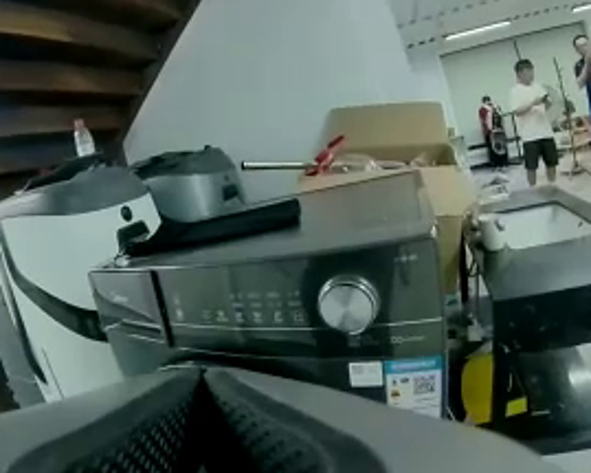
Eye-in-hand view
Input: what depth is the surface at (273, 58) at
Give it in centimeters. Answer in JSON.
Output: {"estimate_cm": 177.2}
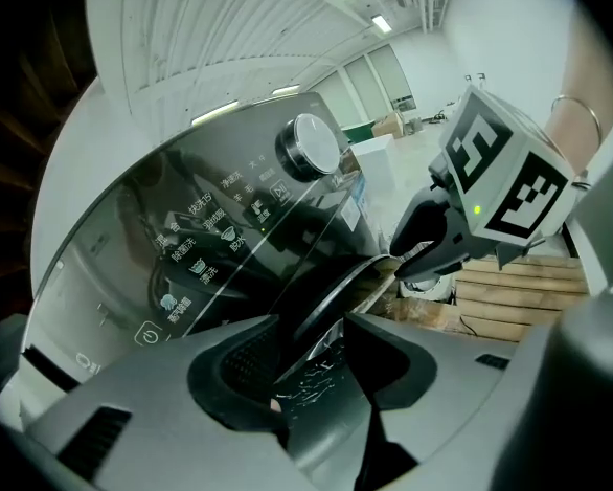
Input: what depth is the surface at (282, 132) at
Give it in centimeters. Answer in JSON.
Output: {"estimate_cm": 12.5}
